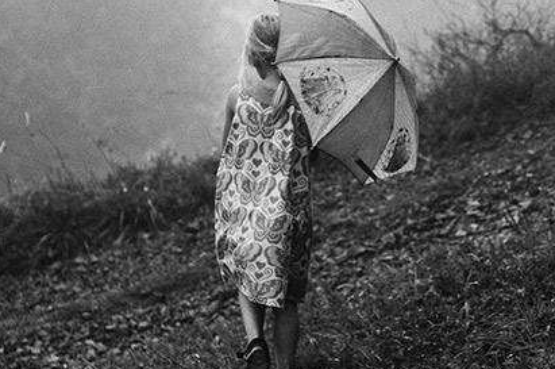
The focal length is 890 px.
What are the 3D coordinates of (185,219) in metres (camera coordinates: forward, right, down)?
(9.06, -0.88, 0.34)

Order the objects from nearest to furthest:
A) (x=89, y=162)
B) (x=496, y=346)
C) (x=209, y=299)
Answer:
(x=496, y=346)
(x=209, y=299)
(x=89, y=162)

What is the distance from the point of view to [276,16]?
189 inches

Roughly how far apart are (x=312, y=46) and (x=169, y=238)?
4.63m

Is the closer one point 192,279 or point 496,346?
point 496,346

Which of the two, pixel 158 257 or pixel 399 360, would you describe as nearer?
pixel 399 360

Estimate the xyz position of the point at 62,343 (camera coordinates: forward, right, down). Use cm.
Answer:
(705, -158, 119)

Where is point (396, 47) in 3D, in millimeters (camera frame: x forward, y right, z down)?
(4548, 614, -706)

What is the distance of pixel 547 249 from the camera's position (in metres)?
5.15

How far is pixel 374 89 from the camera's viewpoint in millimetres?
4420

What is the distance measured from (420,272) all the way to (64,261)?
4237 mm

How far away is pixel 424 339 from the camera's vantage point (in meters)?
4.80

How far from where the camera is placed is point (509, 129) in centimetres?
872

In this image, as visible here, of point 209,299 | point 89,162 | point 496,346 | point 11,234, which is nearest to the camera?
point 496,346

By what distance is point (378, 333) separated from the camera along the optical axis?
4994mm

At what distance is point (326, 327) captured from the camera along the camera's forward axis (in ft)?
18.0

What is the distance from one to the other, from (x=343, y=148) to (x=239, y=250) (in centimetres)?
82

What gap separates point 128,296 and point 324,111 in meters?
3.68

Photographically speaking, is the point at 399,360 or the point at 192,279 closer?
the point at 399,360

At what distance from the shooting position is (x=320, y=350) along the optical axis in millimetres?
5178

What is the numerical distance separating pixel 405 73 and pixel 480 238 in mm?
2122

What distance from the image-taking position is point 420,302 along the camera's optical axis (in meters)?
5.24

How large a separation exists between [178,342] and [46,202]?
11.4ft
